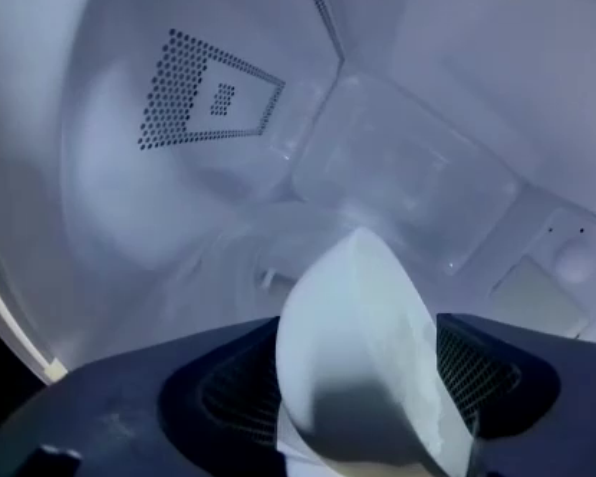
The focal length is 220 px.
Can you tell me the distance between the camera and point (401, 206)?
249mm

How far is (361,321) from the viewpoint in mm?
65

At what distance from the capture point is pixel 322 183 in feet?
0.868

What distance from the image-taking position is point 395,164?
22.8cm

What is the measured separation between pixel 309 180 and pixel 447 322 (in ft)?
0.756

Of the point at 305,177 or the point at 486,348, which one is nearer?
the point at 486,348

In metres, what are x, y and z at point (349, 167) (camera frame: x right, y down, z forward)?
(0.060, -0.086, 0.247)

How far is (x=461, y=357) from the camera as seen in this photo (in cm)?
5.8

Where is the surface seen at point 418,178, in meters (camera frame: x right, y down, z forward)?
(0.143, -0.072, 0.226)

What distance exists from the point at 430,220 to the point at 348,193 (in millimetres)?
116

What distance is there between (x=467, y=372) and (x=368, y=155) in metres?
0.234

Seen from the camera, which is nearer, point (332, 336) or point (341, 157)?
point (332, 336)

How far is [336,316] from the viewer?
0.067m

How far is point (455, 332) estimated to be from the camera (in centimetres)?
6.2

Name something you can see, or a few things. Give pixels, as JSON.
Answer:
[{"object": "white bowl", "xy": [361, 369]}]

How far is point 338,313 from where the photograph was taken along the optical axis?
6.7 centimetres

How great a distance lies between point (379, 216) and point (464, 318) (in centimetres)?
21.4
